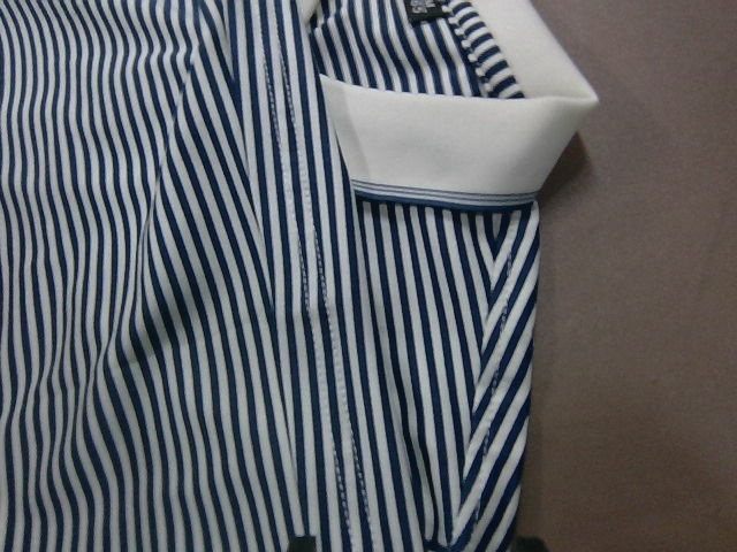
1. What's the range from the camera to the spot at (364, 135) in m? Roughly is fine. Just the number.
0.23
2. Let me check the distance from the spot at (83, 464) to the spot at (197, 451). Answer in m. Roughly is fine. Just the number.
0.06
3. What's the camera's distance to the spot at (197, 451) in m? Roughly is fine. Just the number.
0.24
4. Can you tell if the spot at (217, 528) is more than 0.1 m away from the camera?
yes
